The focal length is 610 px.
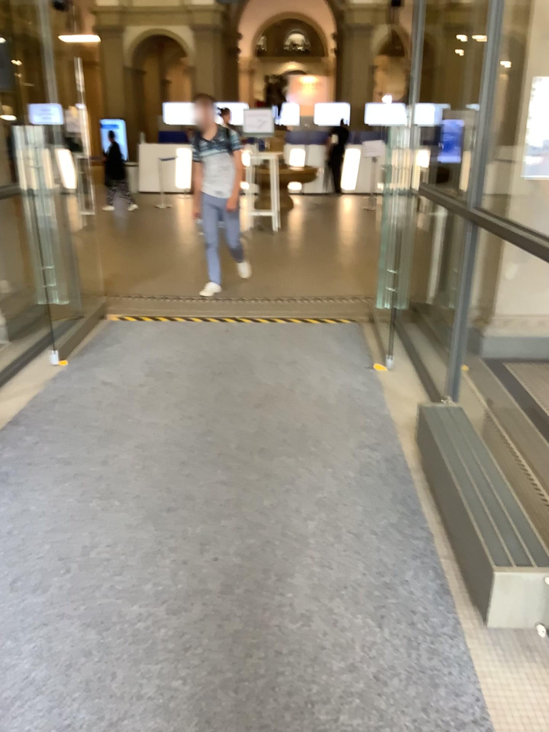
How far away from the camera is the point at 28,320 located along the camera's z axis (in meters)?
4.66

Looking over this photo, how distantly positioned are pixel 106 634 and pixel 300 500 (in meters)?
1.00

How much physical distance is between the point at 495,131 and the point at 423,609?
3.18 metres

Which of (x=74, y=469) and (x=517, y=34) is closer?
(x=74, y=469)

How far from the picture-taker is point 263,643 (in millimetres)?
1918

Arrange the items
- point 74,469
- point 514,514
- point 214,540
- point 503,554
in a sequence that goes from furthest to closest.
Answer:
point 74,469 → point 214,540 → point 514,514 → point 503,554

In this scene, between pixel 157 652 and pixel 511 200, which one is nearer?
pixel 157 652

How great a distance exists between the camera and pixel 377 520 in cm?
252

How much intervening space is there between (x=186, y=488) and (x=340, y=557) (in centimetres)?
80

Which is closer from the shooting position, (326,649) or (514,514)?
(326,649)

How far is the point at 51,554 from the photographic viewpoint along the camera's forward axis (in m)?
2.33

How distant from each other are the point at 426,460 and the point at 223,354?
2.17 m

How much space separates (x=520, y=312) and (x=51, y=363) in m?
3.29

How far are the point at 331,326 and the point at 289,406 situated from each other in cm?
155

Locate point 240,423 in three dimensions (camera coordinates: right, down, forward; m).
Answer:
(-0.20, 0.33, 3.37)

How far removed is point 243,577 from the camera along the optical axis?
220 cm

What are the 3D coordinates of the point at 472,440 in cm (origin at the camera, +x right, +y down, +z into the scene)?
(82, 32, 255)

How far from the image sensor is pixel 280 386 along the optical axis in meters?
3.86

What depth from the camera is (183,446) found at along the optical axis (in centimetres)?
312

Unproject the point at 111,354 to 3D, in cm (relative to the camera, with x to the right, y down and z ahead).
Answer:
(-118, -7, 439)

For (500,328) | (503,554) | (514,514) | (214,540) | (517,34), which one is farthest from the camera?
(500,328)

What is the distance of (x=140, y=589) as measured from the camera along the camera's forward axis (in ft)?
7.05

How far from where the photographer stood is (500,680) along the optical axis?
5.86 ft
